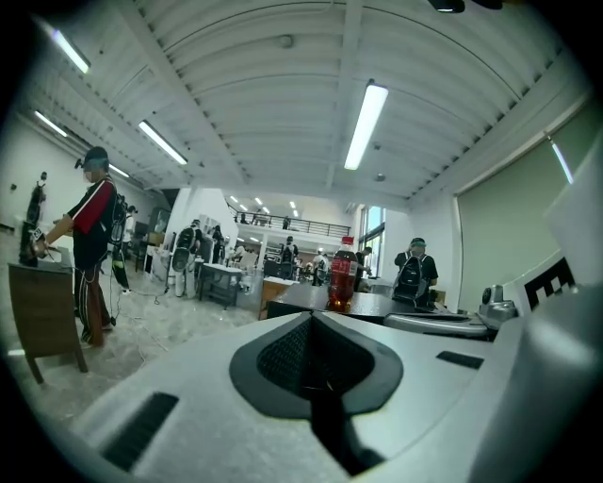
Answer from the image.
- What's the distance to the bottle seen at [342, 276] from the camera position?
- 0.30 m or so.
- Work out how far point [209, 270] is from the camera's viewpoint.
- I'd say 2.68 m.
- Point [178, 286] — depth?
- It's about 2.21 m away.
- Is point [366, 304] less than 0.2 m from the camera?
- nope
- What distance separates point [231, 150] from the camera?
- Around 2.15 m.
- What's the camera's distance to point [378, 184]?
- It's 2.52 m away.
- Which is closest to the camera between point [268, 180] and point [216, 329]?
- Point [216, 329] is nearer.
